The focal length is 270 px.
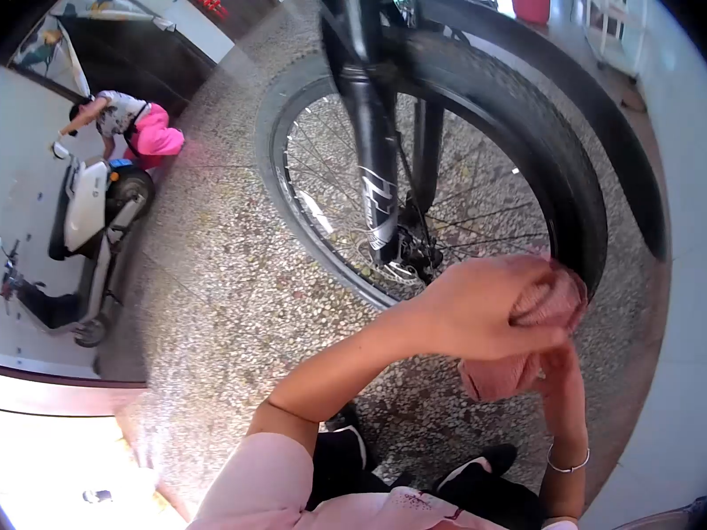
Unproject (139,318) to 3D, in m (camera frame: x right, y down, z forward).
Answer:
(-1.231, 0.284, 1.190)

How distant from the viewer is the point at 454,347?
0.175 metres

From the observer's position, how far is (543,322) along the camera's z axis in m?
0.163

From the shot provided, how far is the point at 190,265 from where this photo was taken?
3.604 feet

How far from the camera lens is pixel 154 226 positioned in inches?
53.76

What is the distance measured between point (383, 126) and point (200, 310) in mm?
1090

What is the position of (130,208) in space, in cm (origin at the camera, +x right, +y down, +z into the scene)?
(-151.0, -41.4, 136.5)

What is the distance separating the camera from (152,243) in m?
1.350

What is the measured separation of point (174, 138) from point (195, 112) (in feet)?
1.140

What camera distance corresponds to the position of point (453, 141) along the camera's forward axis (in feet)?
2.436

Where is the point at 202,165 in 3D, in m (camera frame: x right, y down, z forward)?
(-0.846, -0.578, 1.301)

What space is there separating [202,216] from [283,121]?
1019 mm

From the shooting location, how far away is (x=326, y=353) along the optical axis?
25.3cm

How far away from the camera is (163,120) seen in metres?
1.307

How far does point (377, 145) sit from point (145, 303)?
1.626m

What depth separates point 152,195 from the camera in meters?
1.435

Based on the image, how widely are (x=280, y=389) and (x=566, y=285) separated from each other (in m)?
0.289
